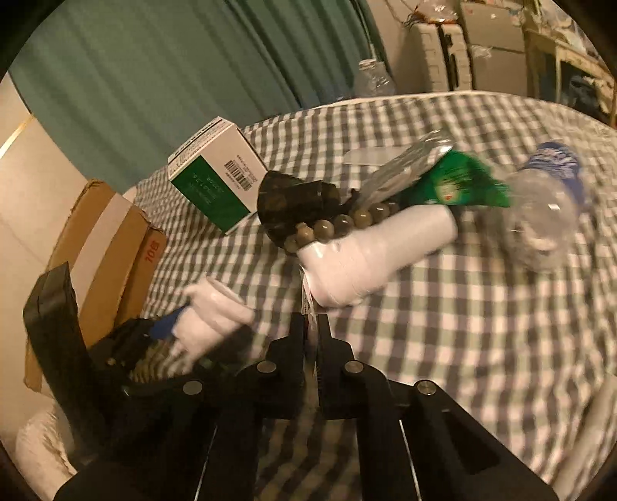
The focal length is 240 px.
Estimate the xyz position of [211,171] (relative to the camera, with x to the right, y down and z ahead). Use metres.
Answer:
(-0.082, -0.074, 0.183)

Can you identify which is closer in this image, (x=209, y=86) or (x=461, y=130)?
(x=461, y=130)

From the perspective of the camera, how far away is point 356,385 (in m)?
0.071

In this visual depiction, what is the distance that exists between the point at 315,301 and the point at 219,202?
0.133 m

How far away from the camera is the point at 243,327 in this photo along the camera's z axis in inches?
6.50

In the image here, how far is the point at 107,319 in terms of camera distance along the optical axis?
19.2 centimetres

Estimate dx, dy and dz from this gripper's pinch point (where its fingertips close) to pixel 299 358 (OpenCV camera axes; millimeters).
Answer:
(-4, 2, -44)

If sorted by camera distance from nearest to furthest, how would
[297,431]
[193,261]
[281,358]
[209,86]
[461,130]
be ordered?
[281,358] → [297,431] → [461,130] → [193,261] → [209,86]

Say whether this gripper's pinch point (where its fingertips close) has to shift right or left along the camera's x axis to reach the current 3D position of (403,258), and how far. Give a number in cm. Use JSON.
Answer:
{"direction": "right", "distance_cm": 5.5}

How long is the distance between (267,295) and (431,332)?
120 millimetres

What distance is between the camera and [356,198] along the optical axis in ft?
0.493

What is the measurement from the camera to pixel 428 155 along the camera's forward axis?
0.115 metres

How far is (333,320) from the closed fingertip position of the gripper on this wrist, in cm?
2.2

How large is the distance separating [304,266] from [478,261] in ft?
0.365

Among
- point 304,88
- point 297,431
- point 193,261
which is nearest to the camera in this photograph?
point 297,431

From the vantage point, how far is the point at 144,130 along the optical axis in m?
0.703

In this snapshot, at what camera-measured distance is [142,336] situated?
158 millimetres

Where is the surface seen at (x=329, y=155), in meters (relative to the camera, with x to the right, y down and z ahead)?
(0.023, -0.109, 0.233)

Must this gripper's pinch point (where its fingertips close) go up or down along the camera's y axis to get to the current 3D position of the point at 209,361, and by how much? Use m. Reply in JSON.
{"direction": "down", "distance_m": 0.034}

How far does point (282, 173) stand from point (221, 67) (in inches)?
59.28

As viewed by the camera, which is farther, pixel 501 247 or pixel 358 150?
pixel 358 150

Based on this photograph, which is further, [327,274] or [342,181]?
[342,181]

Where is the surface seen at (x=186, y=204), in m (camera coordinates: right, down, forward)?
(-0.177, -0.079, 0.308)

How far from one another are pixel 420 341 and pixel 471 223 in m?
0.088

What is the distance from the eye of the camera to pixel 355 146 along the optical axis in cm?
22.3

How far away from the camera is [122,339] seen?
0.472ft

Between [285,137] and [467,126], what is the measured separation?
21.6cm
